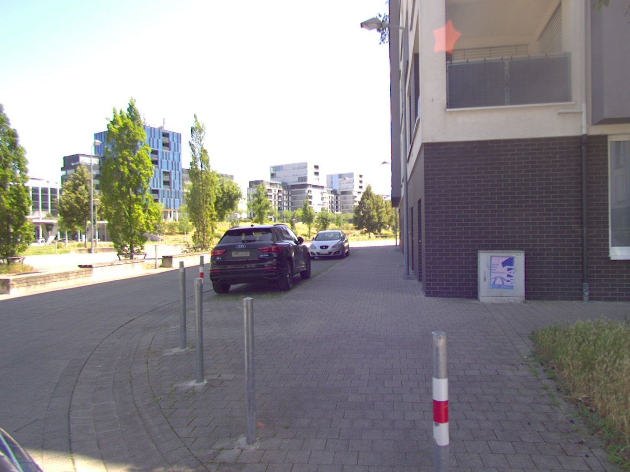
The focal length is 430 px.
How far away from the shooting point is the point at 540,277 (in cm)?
782

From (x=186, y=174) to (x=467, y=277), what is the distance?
21120 mm

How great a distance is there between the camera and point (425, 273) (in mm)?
8724

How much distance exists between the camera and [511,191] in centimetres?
793

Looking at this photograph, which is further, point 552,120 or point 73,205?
point 73,205

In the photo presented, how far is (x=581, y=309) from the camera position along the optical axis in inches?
269

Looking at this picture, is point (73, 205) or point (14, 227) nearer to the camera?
point (14, 227)

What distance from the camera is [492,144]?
316 inches

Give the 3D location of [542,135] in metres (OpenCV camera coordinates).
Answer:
(4.26, -1.82, 7.74)

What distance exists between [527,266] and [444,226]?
1.66m

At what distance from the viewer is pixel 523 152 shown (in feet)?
25.8

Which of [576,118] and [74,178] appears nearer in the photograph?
[576,118]

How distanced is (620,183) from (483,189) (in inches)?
99.7

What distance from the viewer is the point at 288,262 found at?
1026 cm

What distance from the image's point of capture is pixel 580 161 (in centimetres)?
762

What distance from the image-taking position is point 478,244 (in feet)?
26.5

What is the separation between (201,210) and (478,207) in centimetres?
2058

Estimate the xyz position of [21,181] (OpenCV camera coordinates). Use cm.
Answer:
(-1231, -224, 1912)

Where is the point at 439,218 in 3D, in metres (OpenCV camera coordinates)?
(2.45, -0.33, 8.31)

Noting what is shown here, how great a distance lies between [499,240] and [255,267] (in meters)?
5.07

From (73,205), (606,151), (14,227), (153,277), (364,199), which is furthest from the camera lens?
(364,199)

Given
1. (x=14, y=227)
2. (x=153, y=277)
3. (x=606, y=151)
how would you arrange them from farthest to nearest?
(x=14, y=227)
(x=153, y=277)
(x=606, y=151)

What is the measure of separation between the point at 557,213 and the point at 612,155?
4.72 ft
